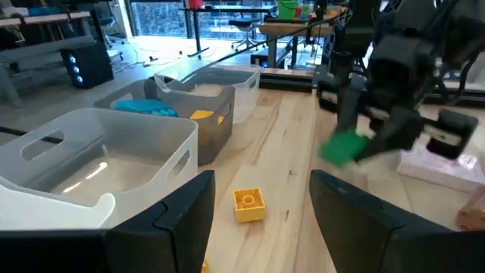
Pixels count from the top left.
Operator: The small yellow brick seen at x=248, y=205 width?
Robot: That'd be about 3.5 centimetres.
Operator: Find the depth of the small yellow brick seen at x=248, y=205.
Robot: It's roughly 27.1 centimetres from the lens.
